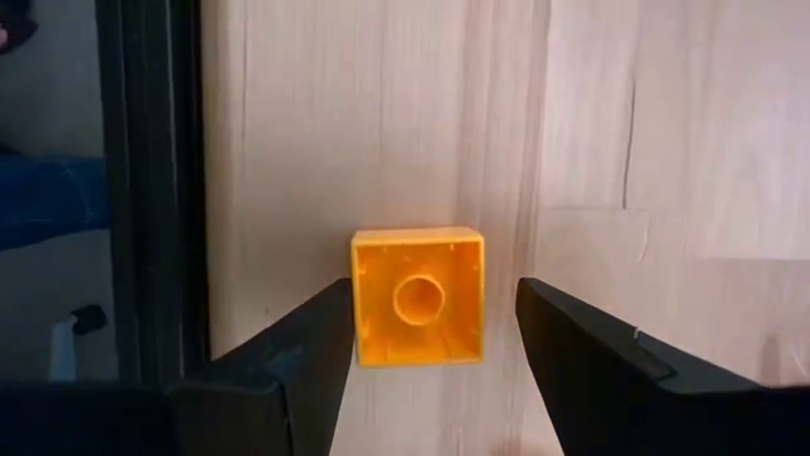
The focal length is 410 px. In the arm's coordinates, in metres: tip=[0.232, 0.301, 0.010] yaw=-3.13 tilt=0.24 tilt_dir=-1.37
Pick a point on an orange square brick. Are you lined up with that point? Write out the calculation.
Orange square brick: pixel (420, 295)
Where the gripper would land: (442, 298)
Error right in the image ≈ -0.006 m
Error up in the image ≈ 0.003 m
Image right, in the arm's axes = (cos(yaw), sin(yaw)) = (cos(-3.13), sin(-3.13)) = (-1.000, -0.012)
Image up, in the arm's axes = (-sin(yaw), cos(yaw)) = (0.012, -1.000)
Move = error right × image right + error up × image up = -0.006 × (-1.000, -0.012) + 0.003 × (0.012, -1.000) = (0.006, -0.003) m
Goal = tip + move = (0.232, 0.301) + (0.006, -0.003) = (0.238, 0.298) m
Distance to move = √(0.006² + (-0.003)²) = 0.007 m
Lined up (within 0.02 m)? 0.007 < 0.02, so yes
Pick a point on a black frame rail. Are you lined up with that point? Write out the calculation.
Black frame rail: pixel (151, 190)
Where the gripper would land: (442, 298)
Error right in the image ≈ -0.083 m
Error up in the image ≈ 0.028 m
Image right, in the arm's axes = (cos(yaw), sin(yaw)) = (cos(-3.13), sin(-3.13)) = (-1.000, -0.012)
Image up, in the arm's axes = (-sin(yaw), cos(yaw)) = (0.012, -1.000)
Move = error right × image right + error up × image up = -0.083 × (-1.000, -0.012) + 0.028 × (0.012, -1.000) = (0.083, -0.027) m
Goal = tip + move = (0.232, 0.301) + (0.083, -0.027) = (0.315, 0.274) m
Distance to move = √(0.083² + (-0.027)²) = 0.087 m
Lined up (within 0.02 m)? 0.087 ≥ 0.02, so no
